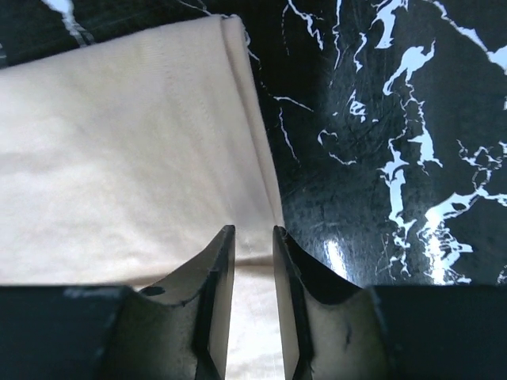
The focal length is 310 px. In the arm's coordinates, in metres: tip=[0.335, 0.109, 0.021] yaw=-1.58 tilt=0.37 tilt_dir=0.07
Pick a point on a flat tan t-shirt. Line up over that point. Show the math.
Flat tan t-shirt: at (119, 158)
Where the gripper would land: (253, 223)
Gap right in the picture ≈ -0.060 m
Gap up in the picture ≈ 0.036 m
Picture right, in the arm's axes = (cos(yaw), sin(yaw)) = (cos(-1.58), sin(-1.58)) = (-0.009, -1.000)
Picture up, in the arm's axes = (-sin(yaw), cos(yaw)) = (1.000, -0.009)
Move = gap right * picture right + gap up * picture up = -0.060 * (-0.009, -1.000) + 0.036 * (1.000, -0.009) = (0.037, 0.060) m
Target = tip + move = (0.335, 0.109) + (0.037, 0.060) = (0.372, 0.169) m
Length of the move = sqrt(0.037^2 + 0.060^2) = 0.070 m
Already lined up (within 0.02 m)? 0.070 >= 0.02, so no
